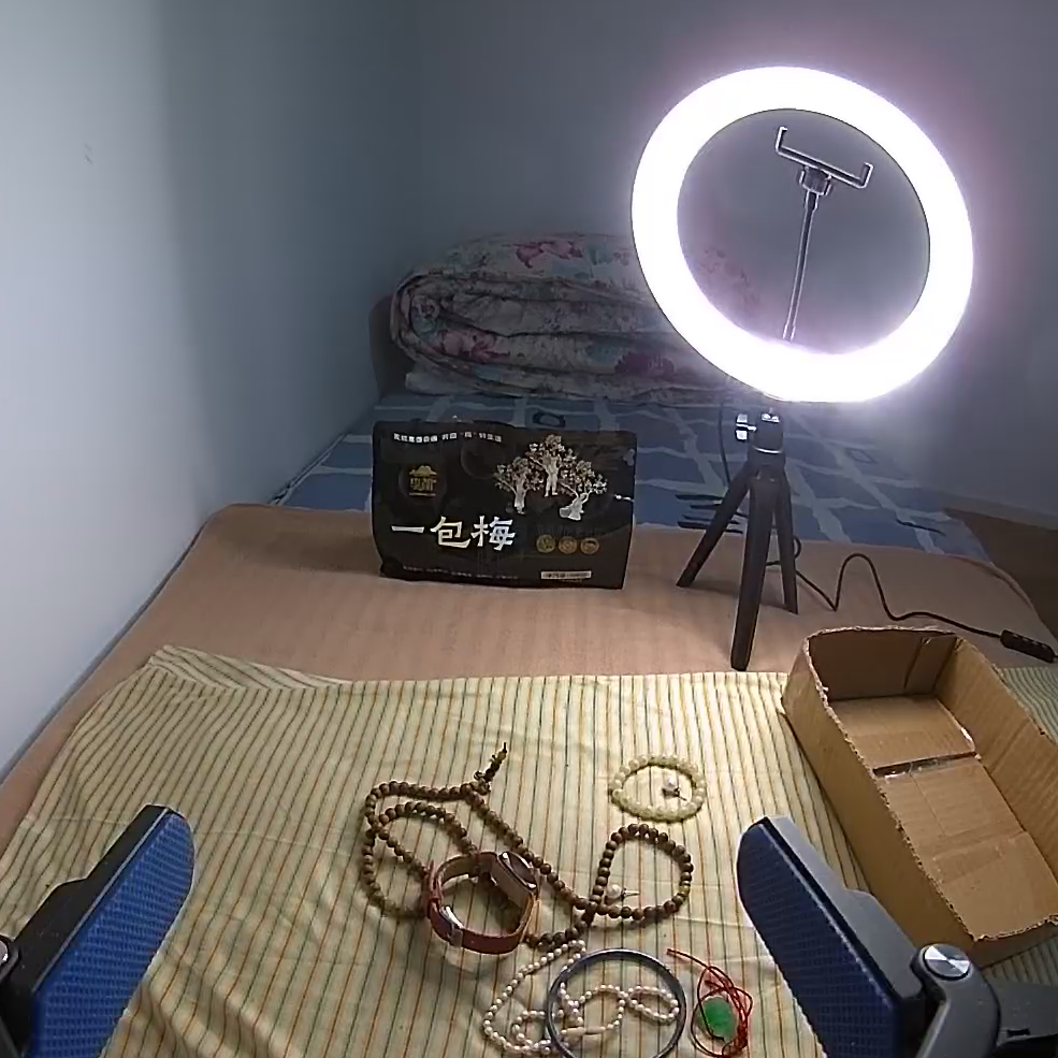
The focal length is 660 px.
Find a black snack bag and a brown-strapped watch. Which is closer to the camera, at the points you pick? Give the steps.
Black snack bag: pixel (470, 501), depth: about 57.9 cm
Brown-strapped watch: pixel (501, 869), depth: about 33.5 cm
Depths: 33.5 < 57.9
Closer to the camera: brown-strapped watch
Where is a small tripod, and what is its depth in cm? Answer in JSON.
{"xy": [757, 481], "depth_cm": 48.0}
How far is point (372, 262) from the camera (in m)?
1.088
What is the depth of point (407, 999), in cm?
28.9
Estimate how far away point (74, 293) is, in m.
0.426
